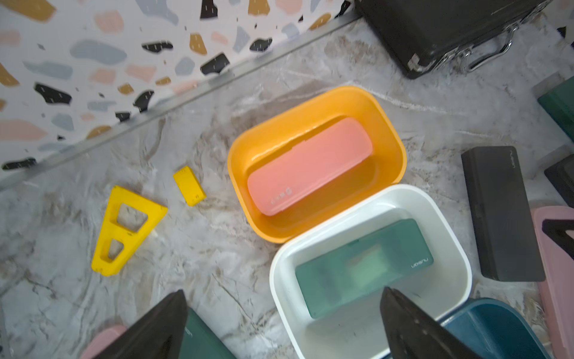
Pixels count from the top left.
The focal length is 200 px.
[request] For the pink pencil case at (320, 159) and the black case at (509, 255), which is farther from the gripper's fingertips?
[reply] black case
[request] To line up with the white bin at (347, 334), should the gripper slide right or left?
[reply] right
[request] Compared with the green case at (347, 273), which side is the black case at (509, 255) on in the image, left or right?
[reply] right
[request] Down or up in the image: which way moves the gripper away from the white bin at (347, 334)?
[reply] up
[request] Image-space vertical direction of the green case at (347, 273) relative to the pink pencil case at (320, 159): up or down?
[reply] down
